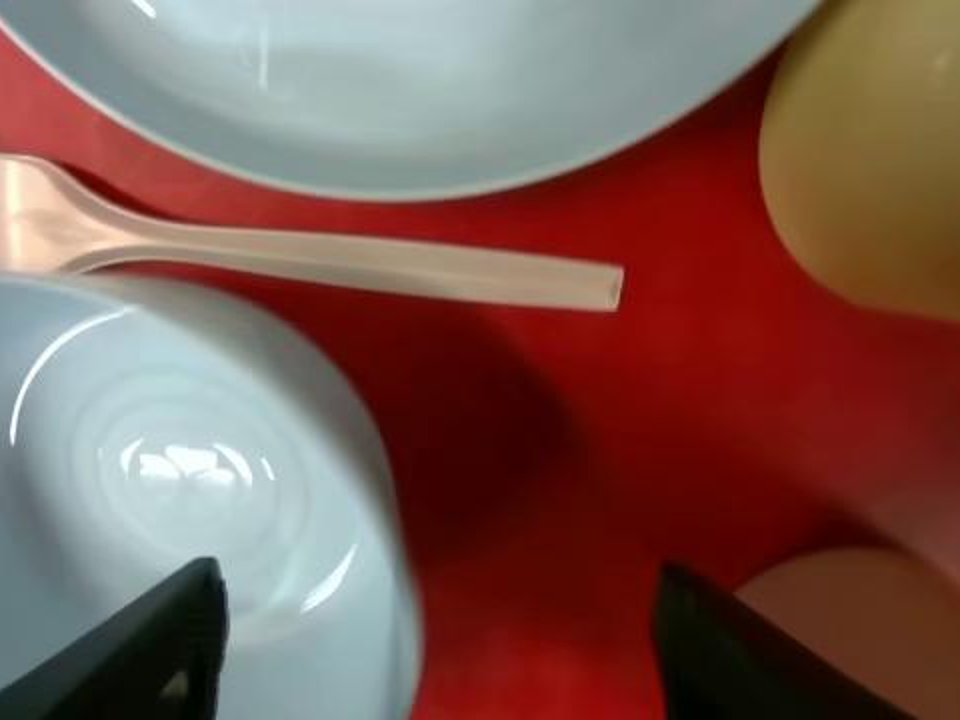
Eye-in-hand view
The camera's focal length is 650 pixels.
Would you say the red tray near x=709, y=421 is less than 4 cm from the gripper's fingertips? Answer yes or no.
no

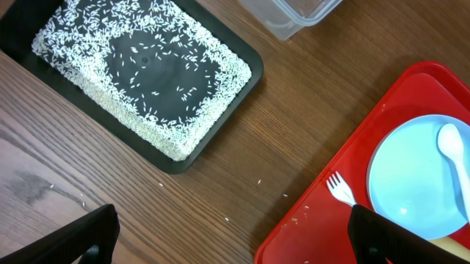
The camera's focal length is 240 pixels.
Would you say the black tray near x=26, y=17 is less than 80 cm from the gripper's fingertips? Answer yes or no.
yes

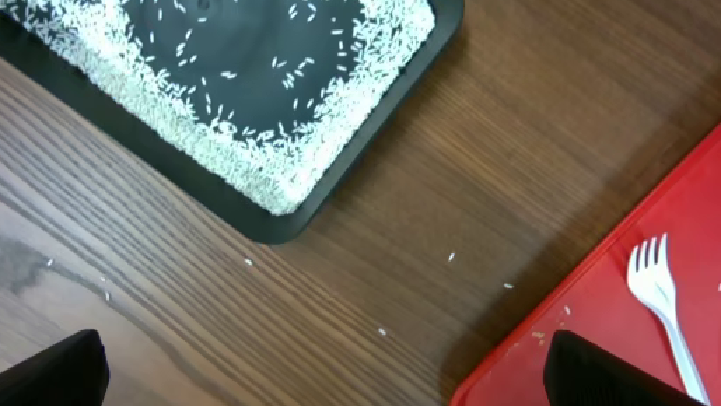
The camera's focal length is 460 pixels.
Would you say the red tray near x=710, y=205 is less than 70 cm from the gripper's fingertips? Answer yes or no.
yes

